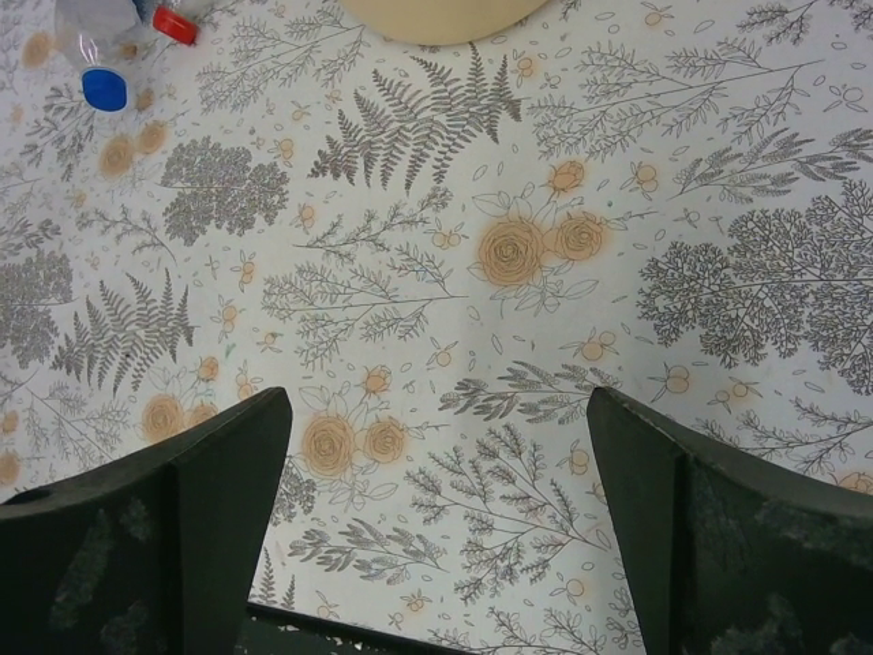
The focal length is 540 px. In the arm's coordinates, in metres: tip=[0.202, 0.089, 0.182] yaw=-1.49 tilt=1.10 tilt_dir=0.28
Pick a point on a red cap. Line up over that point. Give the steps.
Red cap: pixel (168, 21)
Going straight down, the gripper lands at: (547, 418)
Error right in the picture ~ -0.279 m
Error up in the picture ~ 0.318 m
Picture right, in the arm's axes = (cos(yaw), sin(yaw)) = (cos(-1.49), sin(-1.49)) = (0.081, -0.997)
Picture up, in the arm's axes = (-sin(yaw), cos(yaw)) = (0.997, 0.081)
Move = error right * picture right + error up * picture up = -0.279 * (0.081, -0.997) + 0.318 * (0.997, 0.081) = (0.294, 0.304) m
New position = tip + move = (0.202, 0.089) + (0.294, 0.304) = (0.496, 0.393) m
Distance to move = sqrt(0.294**2 + 0.304**2) = 0.423 m
Lined up before moving (within 0.02 m)? 0.423 >= 0.02, so no
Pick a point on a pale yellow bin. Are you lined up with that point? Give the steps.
Pale yellow bin: pixel (438, 26)
Going straight down, the gripper lands at: (547, 418)
Error right in the picture ~ -0.054 m
Error up in the picture ~ 0.252 m
Picture right, in the arm's axes = (cos(yaw), sin(yaw)) = (cos(-1.49), sin(-1.49)) = (0.081, -0.997)
Picture up, in the arm's axes = (-sin(yaw), cos(yaw)) = (0.997, 0.081)
Move = error right * picture right + error up * picture up = -0.054 * (0.081, -0.997) + 0.252 * (0.997, 0.081) = (0.247, 0.074) m
New position = tip + move = (0.202, 0.089) + (0.247, 0.074) = (0.449, 0.163) m
Distance to move = sqrt(0.247**2 + 0.074**2) = 0.258 m
Lined up (within 0.02 m)? 0.258 >= 0.02, so no
